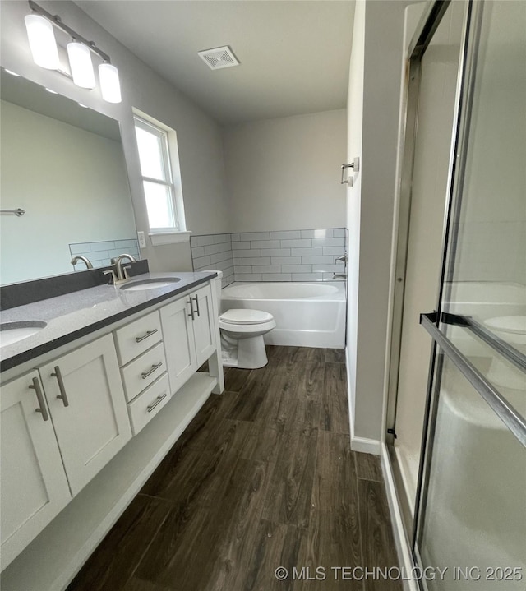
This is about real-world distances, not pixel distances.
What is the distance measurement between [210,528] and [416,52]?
6.76 ft

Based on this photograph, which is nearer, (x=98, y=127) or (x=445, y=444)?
(x=445, y=444)

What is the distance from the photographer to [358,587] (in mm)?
903

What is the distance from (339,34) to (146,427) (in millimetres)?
2804

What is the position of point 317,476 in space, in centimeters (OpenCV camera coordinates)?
(27, 89, 131)

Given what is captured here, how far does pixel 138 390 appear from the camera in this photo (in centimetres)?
119

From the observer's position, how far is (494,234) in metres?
0.63

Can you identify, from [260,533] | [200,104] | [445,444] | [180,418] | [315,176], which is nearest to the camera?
[445,444]

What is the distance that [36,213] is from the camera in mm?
1327

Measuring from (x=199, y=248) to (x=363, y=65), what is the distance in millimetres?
2085

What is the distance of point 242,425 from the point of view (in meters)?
1.69

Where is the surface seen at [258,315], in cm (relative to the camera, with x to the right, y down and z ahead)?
(-4, 18, 245)

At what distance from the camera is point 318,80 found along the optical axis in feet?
7.83

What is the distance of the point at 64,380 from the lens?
855mm

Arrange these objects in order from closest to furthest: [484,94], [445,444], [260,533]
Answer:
[484,94], [445,444], [260,533]

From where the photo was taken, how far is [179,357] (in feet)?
4.99

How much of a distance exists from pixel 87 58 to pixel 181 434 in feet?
7.13

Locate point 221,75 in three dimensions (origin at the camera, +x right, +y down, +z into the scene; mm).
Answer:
(-345, -1834, 2213)

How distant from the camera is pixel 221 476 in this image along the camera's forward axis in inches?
52.9

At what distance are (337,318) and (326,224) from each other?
1.29 m

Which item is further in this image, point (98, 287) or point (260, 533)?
point (98, 287)

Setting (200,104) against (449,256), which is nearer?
(449,256)

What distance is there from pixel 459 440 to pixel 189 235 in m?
2.47
